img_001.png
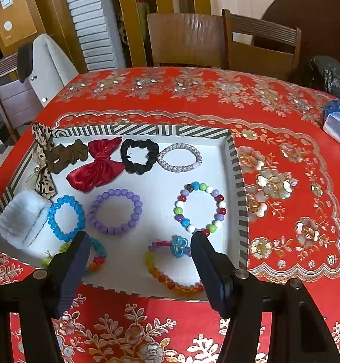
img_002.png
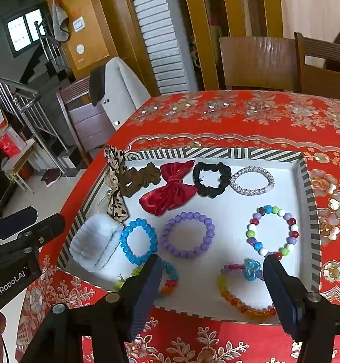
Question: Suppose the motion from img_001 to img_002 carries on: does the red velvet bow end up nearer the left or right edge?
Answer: right

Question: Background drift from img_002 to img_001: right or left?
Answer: left

